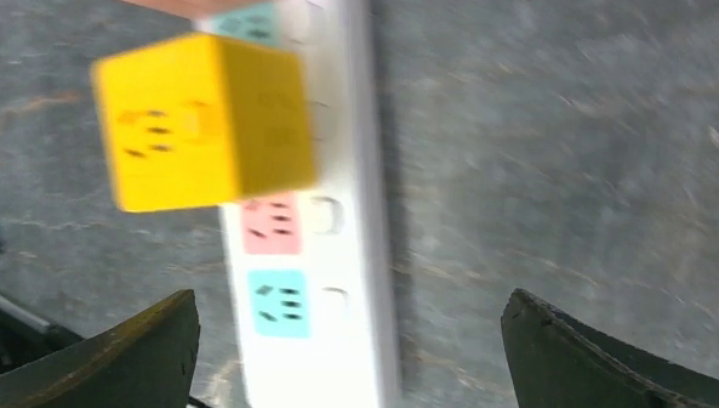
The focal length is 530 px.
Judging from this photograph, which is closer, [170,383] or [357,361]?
[170,383]

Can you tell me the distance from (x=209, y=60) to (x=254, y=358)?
0.153 meters

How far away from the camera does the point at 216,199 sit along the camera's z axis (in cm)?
18.7

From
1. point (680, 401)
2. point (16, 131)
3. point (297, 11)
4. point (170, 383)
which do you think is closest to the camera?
point (680, 401)

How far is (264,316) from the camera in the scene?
258 mm

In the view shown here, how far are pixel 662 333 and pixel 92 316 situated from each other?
0.346m

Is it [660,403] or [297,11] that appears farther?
[297,11]

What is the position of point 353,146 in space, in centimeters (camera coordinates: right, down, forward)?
(-0.3, -2.4, 22.7)

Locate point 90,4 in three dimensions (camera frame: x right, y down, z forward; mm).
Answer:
(-162, -119, 321)

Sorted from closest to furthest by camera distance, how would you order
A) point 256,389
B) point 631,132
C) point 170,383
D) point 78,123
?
point 170,383 → point 631,132 → point 256,389 → point 78,123

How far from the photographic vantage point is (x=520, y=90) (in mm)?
225

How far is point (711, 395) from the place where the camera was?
2.93 inches

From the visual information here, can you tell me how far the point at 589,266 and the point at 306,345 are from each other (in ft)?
0.439

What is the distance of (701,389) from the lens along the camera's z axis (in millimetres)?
78

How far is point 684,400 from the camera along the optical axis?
0.071 m

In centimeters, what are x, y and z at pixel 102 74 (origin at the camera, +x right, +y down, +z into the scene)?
(-9.8, -4.9, 20.3)

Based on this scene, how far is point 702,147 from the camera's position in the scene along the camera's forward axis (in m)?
0.199

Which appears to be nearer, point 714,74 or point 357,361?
point 714,74

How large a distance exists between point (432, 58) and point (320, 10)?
0.174ft

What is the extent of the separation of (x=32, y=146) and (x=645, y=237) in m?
0.377

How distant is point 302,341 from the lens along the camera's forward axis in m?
0.251

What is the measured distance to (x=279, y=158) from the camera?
207 mm

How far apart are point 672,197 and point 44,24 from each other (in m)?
0.368
